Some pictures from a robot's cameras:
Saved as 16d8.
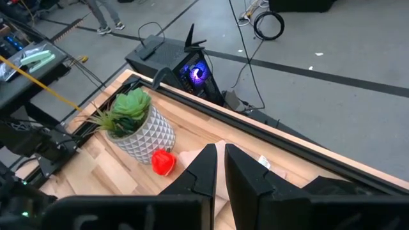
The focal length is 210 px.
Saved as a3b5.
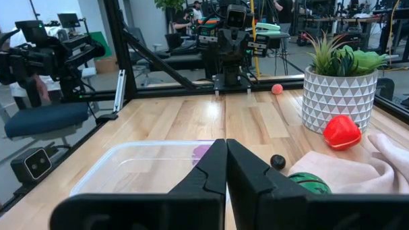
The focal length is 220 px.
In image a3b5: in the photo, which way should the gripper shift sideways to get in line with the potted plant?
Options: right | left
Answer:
right
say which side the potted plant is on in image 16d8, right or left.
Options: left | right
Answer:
left
